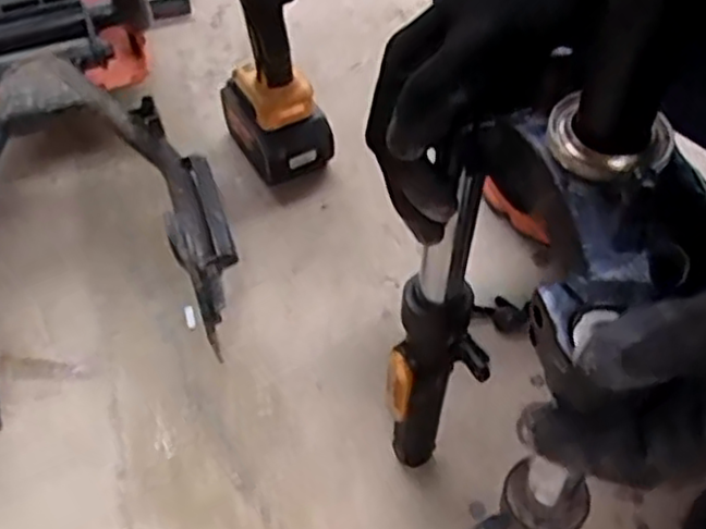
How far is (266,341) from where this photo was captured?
69.8 centimetres

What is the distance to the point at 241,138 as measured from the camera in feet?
2.730

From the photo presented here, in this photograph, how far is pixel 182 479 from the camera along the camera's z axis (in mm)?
611

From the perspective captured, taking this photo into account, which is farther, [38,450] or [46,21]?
[46,21]

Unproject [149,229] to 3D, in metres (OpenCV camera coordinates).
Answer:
(-0.204, -0.034, 0.786)

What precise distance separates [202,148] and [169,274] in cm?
18.1

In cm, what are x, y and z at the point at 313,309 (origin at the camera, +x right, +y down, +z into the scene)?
(-3.7, 4.4, 72.2)

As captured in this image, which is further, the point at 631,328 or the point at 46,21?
the point at 46,21

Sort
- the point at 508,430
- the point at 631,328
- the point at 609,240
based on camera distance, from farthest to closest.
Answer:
the point at 508,430 → the point at 609,240 → the point at 631,328

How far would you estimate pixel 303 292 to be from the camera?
733mm

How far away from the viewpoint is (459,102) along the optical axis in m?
0.325

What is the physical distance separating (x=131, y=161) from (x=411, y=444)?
0.450 metres

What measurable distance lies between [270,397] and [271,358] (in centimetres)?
4.1

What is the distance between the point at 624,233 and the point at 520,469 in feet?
0.554

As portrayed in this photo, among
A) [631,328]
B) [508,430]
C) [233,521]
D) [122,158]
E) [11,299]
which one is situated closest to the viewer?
[631,328]

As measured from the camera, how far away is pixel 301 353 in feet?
2.272

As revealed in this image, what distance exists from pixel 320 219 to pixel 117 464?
1.011 ft

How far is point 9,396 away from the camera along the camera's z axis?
0.656 meters

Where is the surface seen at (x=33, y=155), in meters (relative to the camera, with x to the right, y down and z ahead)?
(-0.355, -0.120, 0.876)

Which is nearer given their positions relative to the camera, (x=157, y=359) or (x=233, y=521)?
(x=233, y=521)

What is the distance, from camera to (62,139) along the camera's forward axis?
88.3 centimetres

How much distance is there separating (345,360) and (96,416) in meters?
0.219

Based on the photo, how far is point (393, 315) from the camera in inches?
27.96
